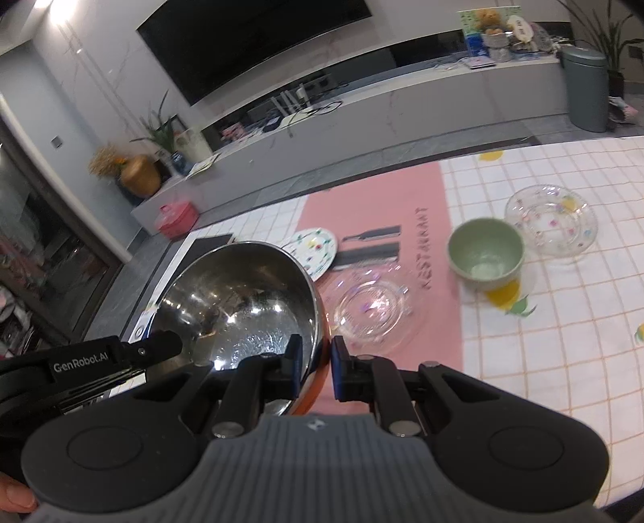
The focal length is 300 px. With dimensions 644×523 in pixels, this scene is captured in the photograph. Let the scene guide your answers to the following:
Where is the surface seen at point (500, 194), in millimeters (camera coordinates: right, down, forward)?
(295, -124, 413)

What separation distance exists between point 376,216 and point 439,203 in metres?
0.111

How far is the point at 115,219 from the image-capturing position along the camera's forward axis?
2207 mm

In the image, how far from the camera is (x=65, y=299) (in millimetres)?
2082

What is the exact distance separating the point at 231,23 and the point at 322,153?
0.930m

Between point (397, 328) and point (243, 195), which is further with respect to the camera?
point (243, 195)

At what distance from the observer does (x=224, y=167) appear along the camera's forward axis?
5.703 feet

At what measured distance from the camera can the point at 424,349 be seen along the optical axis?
1.066 ft

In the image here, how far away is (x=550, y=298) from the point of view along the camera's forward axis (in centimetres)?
27.8

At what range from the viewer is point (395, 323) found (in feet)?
1.197

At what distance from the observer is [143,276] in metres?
1.931

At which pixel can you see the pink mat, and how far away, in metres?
(382,209), 0.516 metres

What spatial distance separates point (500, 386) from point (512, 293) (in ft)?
0.385

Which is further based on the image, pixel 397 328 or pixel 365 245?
pixel 365 245

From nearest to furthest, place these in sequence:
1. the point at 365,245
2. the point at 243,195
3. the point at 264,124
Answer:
the point at 365,245 < the point at 264,124 < the point at 243,195

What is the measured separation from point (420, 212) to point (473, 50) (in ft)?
4.661

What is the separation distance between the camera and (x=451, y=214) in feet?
1.429

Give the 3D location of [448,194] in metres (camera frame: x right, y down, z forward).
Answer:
(0.221, -0.130, 0.466)
